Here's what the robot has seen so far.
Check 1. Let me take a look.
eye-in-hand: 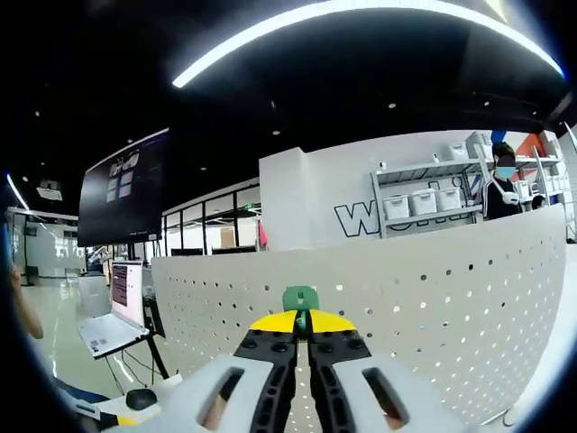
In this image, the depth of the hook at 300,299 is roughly 5 in.
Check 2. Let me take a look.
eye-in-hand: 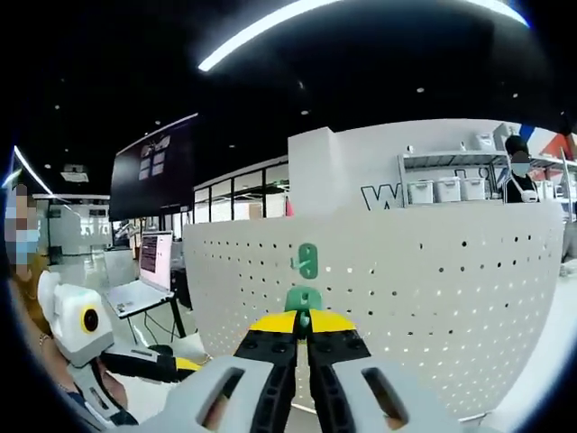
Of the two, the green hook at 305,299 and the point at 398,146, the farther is the point at 398,146.
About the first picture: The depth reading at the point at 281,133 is 106 in.
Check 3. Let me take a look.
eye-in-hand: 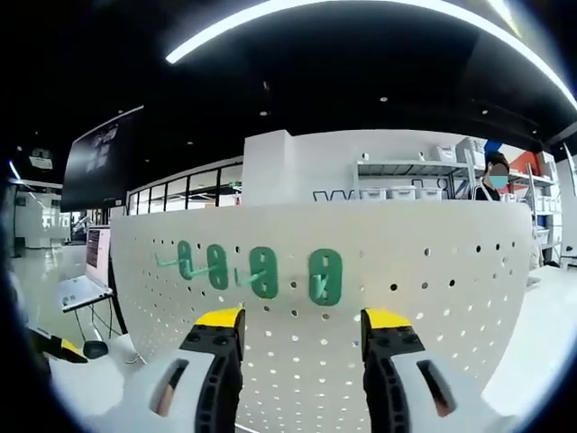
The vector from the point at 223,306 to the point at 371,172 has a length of 96 in.
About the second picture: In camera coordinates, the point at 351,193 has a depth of 105 in.
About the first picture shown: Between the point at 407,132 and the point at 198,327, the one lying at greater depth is the point at 407,132.
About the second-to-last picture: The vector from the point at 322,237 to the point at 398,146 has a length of 105 in.
